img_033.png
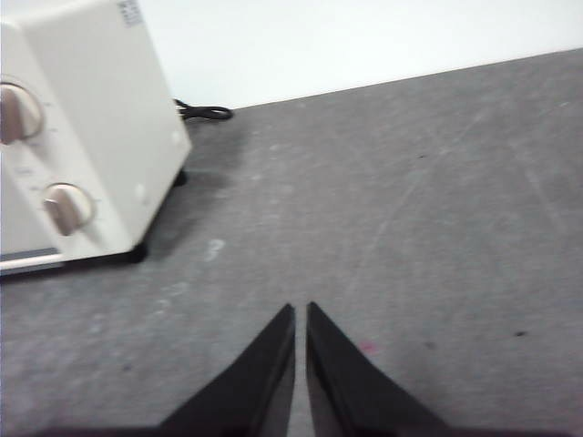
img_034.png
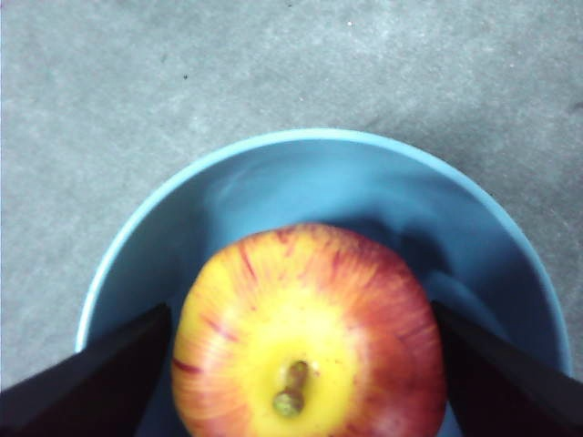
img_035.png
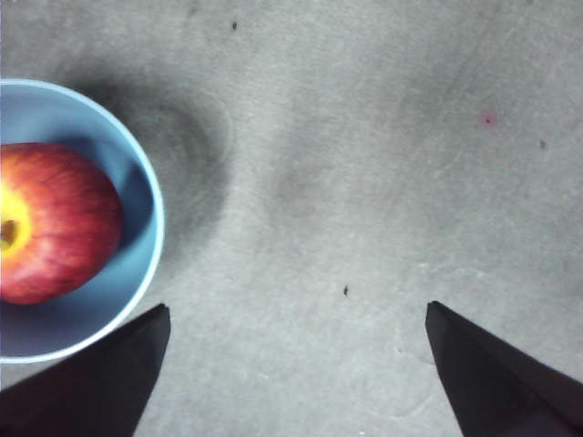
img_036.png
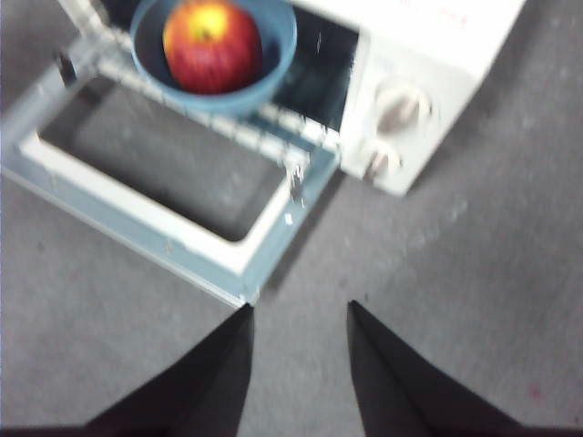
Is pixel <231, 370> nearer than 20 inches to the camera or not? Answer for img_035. Yes.
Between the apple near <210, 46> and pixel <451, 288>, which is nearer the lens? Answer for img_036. The apple near <210, 46>.
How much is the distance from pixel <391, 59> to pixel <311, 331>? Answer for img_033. 24.5 inches.
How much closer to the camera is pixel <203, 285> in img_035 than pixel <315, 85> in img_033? 16.9 inches.
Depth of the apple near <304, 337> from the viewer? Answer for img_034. 3.7 inches.
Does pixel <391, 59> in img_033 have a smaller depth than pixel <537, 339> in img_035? No.
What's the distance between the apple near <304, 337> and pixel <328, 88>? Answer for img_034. 4.2 inches.
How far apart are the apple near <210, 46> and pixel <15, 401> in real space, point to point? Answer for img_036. 12.8 inches.
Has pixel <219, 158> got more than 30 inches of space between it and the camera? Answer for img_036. No.
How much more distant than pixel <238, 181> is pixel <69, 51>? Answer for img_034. 2.1 inches.
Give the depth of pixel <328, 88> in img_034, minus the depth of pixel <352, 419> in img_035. -3.1 inches.
